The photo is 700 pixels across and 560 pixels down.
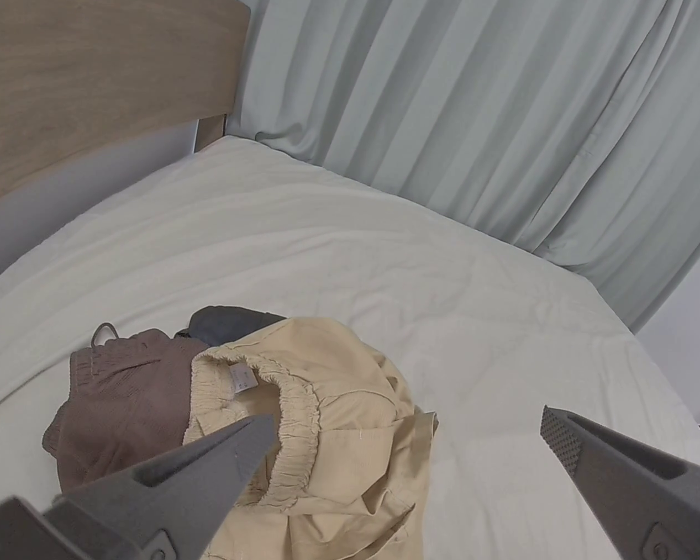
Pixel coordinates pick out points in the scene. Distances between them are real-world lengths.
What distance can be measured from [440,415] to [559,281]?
41.77 inches

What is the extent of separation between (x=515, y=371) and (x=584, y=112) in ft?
3.836

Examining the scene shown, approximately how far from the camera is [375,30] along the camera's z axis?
78.8cm

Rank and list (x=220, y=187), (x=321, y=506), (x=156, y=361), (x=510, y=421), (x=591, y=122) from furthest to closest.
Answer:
(x=591, y=122) > (x=220, y=187) > (x=510, y=421) > (x=156, y=361) > (x=321, y=506)

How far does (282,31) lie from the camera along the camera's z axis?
0.774 metres

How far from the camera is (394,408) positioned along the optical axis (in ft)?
0.747

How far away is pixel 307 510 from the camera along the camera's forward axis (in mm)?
180

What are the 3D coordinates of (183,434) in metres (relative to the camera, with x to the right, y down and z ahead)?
(-0.150, 0.134, 0.221)

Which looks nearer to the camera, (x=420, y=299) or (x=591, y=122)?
(x=420, y=299)

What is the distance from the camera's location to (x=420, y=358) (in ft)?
1.519

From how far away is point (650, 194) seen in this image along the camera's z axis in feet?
3.044

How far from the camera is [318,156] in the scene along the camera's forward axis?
109.9 cm

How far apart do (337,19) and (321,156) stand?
511 millimetres

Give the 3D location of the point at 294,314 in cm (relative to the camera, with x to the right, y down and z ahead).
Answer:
(-8.7, 5.4, 45.2)

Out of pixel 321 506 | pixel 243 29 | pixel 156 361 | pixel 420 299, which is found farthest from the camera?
pixel 243 29

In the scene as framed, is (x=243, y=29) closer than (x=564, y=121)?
Yes

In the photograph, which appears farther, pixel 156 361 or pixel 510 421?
pixel 510 421

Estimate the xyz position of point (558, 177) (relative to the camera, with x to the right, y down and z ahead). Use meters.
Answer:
(0.917, -0.465, 1.019)

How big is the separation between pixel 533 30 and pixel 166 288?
1.341 meters

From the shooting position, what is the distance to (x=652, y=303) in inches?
50.98

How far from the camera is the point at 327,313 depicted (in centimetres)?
47.7

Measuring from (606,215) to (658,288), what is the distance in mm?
888

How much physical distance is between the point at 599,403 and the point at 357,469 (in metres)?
0.659
